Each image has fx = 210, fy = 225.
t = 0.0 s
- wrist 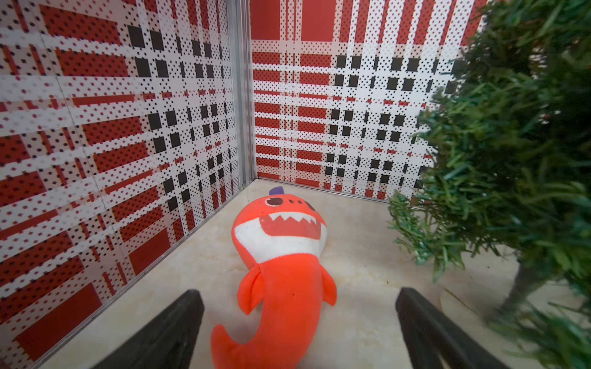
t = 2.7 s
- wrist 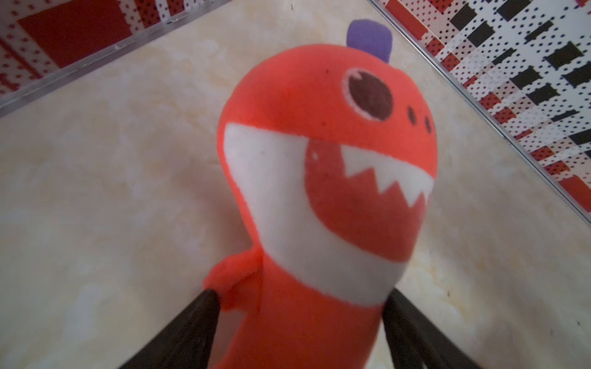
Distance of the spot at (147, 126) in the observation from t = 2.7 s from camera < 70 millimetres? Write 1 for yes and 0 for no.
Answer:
0
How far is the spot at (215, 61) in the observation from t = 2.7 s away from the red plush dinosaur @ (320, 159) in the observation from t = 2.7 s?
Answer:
157 millimetres
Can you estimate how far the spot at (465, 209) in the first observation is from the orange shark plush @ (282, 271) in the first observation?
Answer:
164 millimetres
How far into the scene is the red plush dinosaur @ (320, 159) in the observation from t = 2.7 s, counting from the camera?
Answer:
73 millimetres
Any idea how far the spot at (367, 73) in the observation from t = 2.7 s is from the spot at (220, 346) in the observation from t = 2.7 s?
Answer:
155 millimetres
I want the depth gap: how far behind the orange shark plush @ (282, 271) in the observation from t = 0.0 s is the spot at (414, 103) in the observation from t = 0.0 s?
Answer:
222 millimetres
